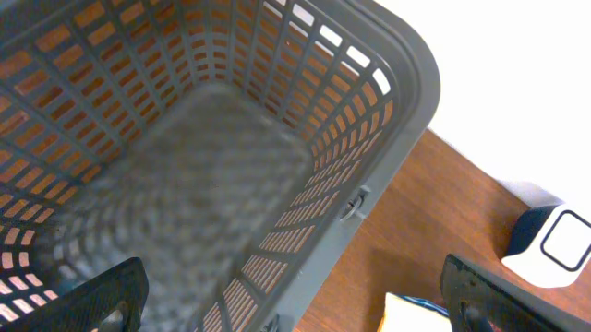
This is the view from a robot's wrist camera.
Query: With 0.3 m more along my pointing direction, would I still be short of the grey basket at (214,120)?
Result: yes
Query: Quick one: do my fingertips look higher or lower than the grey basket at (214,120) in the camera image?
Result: Lower.
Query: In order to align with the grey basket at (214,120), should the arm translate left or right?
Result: Left.
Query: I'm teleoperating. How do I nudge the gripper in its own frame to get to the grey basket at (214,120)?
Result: Left 0.130 m, down 0.071 m, forward 0.387 m.
